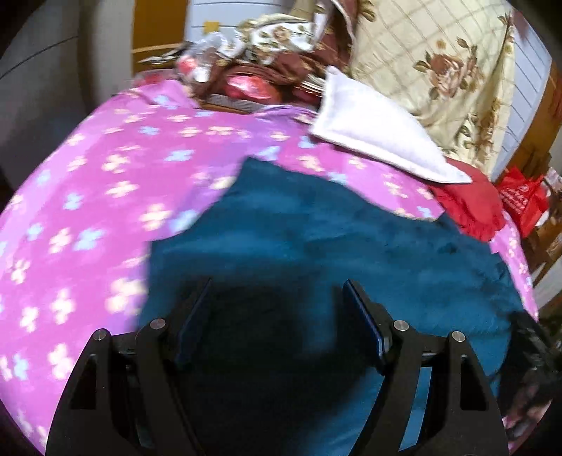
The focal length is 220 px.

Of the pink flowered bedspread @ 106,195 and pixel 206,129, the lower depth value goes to the pink flowered bedspread @ 106,195.
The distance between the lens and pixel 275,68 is 506 millimetres.
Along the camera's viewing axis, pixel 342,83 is 509 millimetres out.
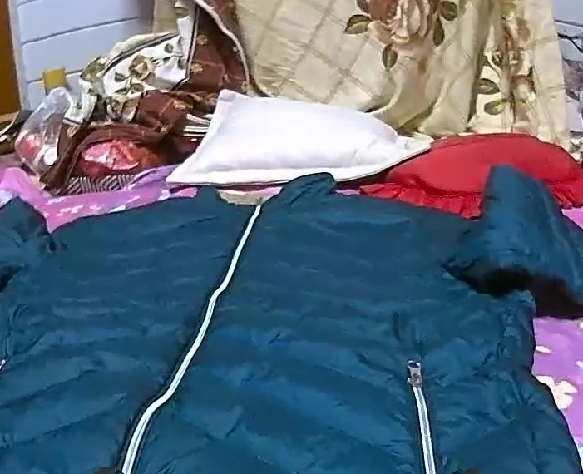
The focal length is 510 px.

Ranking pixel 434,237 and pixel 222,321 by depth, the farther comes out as pixel 434,237.
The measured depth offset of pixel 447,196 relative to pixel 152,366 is 363 millimetres.
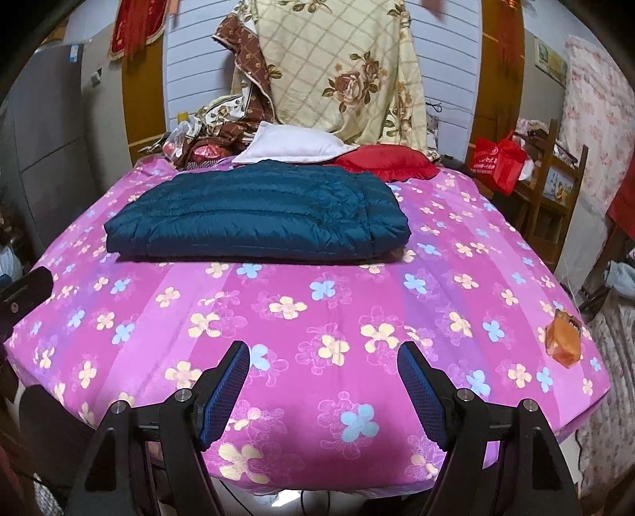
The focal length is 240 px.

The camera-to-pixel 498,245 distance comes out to 473 millimetres.
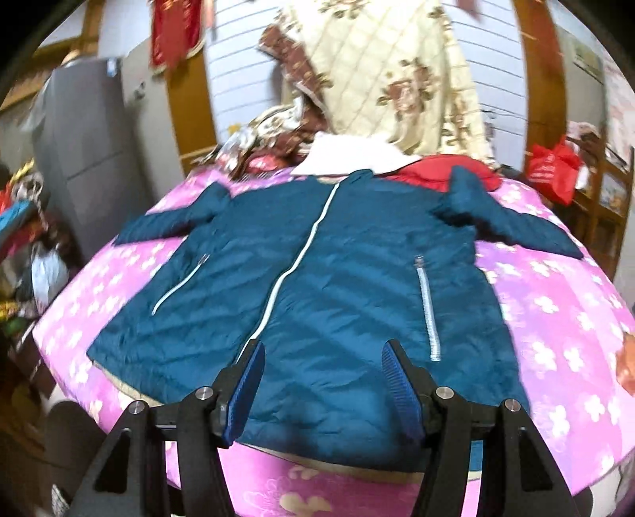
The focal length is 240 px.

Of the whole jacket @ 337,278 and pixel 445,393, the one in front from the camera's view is pixel 445,393.
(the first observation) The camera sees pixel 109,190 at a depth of 248 millimetres.
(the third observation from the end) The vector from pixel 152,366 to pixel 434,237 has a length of 358 millimetres.
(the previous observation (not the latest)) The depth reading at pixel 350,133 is 1014 millimetres.
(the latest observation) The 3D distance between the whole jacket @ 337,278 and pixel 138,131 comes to 1993 millimetres.
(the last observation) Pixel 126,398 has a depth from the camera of 204 millimetres.
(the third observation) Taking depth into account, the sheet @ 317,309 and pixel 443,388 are 240 millimetres apart.
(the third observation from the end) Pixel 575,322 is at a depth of 456 millimetres.
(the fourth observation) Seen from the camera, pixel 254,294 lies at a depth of 284 millimetres.
